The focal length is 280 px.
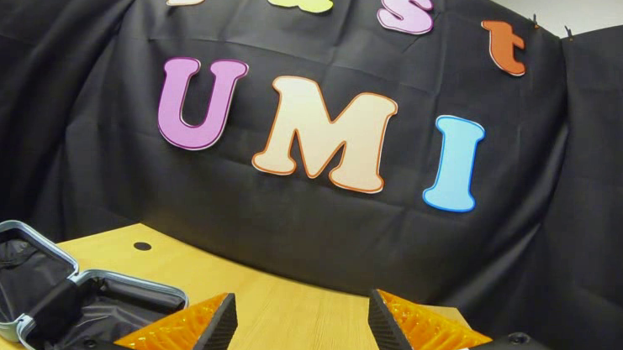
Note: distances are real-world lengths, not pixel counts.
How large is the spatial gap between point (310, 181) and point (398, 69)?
0.542 meters

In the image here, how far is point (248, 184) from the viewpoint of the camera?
0.794 metres

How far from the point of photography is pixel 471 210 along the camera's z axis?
2.443 feet

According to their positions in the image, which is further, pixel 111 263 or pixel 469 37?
pixel 469 37

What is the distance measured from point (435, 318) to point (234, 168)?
0.758 m

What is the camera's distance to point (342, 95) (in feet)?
2.719

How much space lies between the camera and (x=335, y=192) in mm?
778

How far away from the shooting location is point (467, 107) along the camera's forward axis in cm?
80.3

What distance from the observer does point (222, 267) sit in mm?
772

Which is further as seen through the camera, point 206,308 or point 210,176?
point 210,176

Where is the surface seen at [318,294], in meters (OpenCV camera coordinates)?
(0.021, 0.405, 0.743)

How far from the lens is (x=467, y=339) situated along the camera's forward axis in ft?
0.252

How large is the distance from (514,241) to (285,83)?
101.7 centimetres

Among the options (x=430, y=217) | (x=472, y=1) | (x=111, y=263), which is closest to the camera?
(x=111, y=263)

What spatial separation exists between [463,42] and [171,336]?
3.972 ft

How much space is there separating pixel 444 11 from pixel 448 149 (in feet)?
2.384

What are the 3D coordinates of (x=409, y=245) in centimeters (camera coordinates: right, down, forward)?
(29.7, 23.9, 75.5)

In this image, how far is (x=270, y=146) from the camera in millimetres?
794

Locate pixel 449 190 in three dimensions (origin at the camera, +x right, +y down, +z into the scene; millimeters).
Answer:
(423, 54, 758)

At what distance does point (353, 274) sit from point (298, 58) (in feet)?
2.691

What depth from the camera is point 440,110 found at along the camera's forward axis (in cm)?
81.4

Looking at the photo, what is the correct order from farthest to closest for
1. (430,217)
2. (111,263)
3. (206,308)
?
(430,217) > (111,263) > (206,308)

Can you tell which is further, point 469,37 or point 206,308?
point 469,37
